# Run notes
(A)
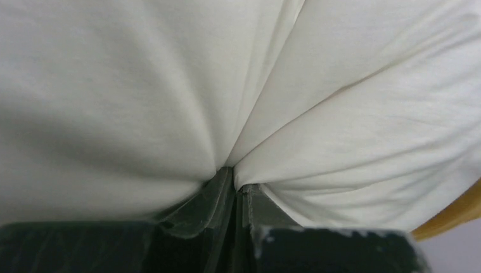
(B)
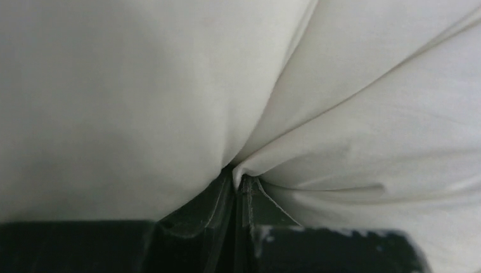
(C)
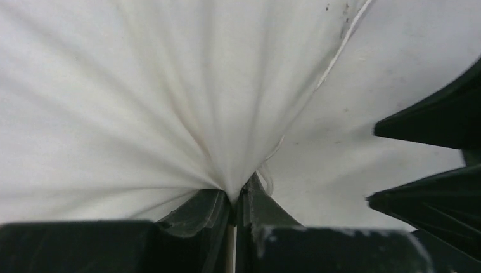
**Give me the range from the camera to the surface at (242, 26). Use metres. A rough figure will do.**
0.35 m

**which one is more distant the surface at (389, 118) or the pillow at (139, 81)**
the pillow at (139, 81)

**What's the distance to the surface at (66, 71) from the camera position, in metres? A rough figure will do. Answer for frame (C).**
0.35 m

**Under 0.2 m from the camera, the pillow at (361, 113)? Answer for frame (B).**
yes

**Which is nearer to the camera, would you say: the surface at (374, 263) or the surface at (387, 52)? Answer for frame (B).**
the surface at (374, 263)

